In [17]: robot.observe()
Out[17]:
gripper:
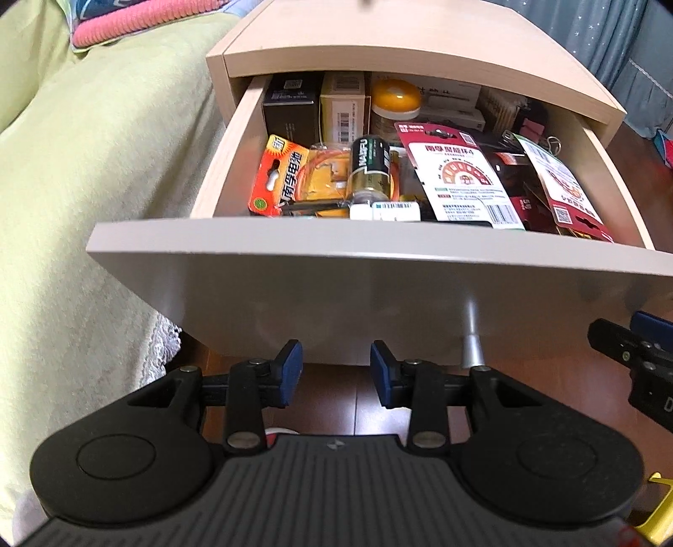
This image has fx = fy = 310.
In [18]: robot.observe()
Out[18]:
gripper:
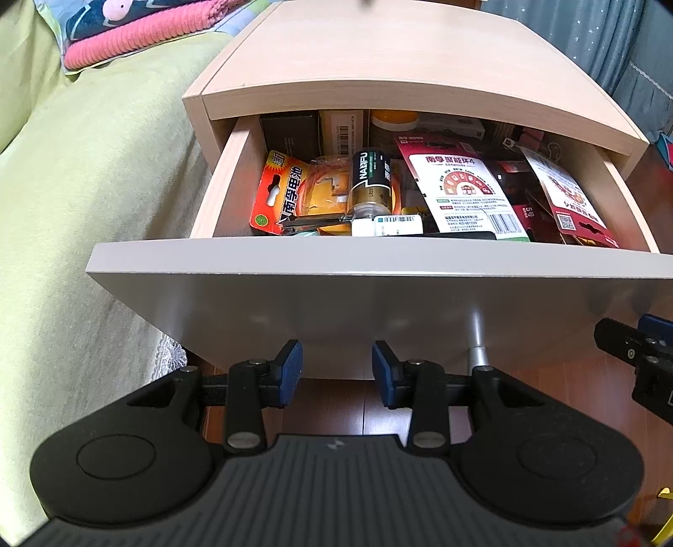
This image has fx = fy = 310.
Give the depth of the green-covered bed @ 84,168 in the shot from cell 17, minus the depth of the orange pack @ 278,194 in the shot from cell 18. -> 4.0 centimetres.
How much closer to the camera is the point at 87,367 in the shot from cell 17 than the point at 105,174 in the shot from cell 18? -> 4.1 centimetres.
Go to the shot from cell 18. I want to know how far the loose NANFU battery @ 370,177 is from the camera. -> 20.3 centimetres.
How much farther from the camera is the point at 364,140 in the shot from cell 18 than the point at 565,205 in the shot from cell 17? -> 4.7 centimetres.
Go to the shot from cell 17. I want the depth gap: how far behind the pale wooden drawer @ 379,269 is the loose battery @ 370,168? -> 10.3 centimetres.
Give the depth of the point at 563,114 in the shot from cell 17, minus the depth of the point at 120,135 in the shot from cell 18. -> -6.9 centimetres.
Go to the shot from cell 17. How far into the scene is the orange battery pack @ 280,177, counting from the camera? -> 23.2 centimetres.
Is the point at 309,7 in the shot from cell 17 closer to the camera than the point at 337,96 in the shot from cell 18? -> No.
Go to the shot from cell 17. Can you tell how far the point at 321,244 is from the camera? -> 9.7 centimetres.
